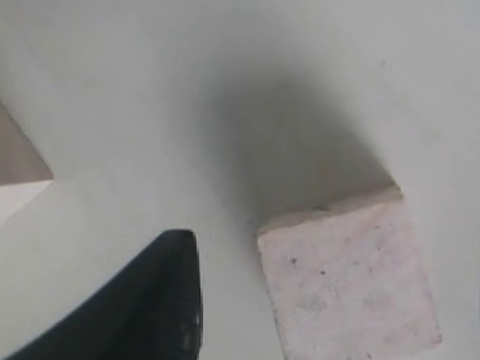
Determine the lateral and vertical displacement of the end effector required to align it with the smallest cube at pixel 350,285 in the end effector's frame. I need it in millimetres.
Right 3 millimetres, then down 28 millimetres.

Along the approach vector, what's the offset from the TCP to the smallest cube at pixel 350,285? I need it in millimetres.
Approximately 35 millimetres.

